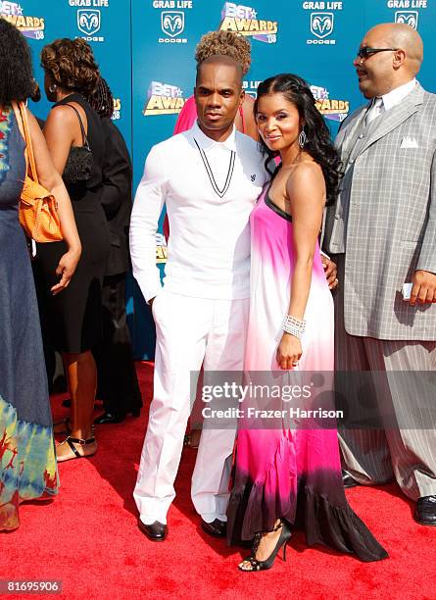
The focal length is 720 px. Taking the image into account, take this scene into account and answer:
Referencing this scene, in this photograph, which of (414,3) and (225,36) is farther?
(414,3)

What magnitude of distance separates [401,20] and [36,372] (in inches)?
141

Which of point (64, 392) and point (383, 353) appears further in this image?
point (64, 392)

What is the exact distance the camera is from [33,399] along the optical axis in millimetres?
3012

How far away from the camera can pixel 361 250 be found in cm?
315

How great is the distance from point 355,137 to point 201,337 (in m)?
1.21

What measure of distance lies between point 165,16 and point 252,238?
9.70 ft

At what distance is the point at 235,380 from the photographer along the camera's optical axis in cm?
289

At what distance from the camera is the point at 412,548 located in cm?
285

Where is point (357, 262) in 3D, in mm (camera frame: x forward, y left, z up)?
(3170, -613, 166)

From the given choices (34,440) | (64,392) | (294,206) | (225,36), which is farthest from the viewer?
(64,392)

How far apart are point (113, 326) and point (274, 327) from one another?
1898 millimetres

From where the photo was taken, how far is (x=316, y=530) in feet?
9.02

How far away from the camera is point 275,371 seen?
2.64 meters

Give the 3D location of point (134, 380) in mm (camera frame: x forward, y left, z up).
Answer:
(4289, 496, -482)

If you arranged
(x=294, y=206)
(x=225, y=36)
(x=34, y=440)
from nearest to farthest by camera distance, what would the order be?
(x=294, y=206) → (x=34, y=440) → (x=225, y=36)

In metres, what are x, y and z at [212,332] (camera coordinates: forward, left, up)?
(2.77, 0.02, -0.13)

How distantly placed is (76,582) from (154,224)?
53.1 inches

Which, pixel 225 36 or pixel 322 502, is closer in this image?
pixel 322 502

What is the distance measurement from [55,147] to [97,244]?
55 centimetres

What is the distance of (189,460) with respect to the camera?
3.74 meters

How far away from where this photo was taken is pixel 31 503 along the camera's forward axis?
10.4 ft

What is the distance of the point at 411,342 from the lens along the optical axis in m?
3.16
